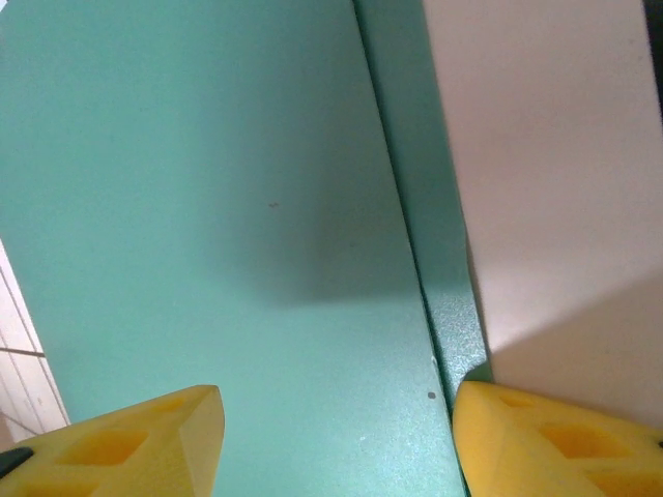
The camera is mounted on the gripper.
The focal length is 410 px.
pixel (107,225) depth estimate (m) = 0.172
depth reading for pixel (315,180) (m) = 0.099
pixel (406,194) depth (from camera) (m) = 0.085
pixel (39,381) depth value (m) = 0.349
